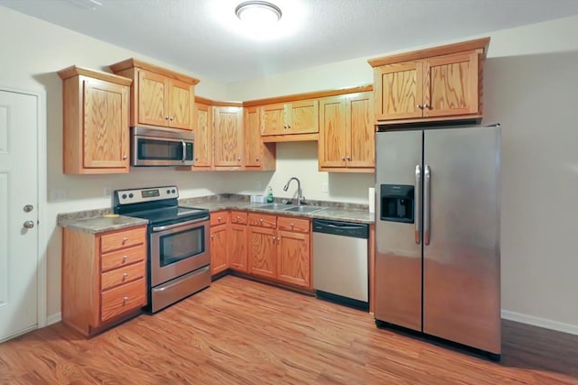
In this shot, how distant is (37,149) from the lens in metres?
2.74

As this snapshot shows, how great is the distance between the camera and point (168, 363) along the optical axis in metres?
2.32

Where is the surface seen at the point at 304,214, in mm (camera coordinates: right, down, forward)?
(175, 240, 3461)

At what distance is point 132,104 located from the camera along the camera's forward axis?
3129mm

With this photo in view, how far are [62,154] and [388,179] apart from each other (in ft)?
9.86

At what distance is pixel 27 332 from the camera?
2.72m

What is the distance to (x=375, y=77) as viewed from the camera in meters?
2.97

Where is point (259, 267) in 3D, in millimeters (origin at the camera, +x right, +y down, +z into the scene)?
(-362, 924, 3837)

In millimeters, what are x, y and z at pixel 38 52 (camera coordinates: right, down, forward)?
(-2207, -1233, 2750)

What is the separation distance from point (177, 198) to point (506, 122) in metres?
3.75

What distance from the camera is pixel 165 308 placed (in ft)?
10.4

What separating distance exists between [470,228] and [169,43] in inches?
131

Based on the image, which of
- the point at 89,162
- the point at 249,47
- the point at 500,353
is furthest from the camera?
the point at 249,47

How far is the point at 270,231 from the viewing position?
372 centimetres

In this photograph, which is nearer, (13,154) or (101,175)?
(13,154)

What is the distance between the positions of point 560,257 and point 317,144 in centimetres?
270

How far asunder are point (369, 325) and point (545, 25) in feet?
10.3

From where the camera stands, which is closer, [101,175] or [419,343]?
[419,343]

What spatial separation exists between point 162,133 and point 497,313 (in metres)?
3.50

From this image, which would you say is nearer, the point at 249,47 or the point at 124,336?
the point at 124,336

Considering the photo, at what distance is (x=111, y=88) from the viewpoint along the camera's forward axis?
295 cm

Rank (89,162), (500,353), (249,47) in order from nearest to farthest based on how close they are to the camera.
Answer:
1. (500,353)
2. (89,162)
3. (249,47)

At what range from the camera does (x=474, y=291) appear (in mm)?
2382
